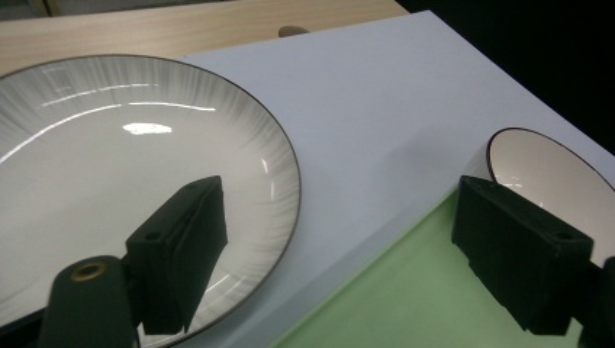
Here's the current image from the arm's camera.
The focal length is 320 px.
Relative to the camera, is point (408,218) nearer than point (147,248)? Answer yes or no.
No
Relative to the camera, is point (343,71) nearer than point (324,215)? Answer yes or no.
No
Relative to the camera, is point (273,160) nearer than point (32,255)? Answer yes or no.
No
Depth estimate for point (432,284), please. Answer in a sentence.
Seen from the camera, point (432,284) lies at a depth of 21 cm.
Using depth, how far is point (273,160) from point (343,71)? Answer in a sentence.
From point (273,160) to point (343,71) it is 16 cm.
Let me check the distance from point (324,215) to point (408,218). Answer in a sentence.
From point (324,215) to point (408,218) it is 7 cm.
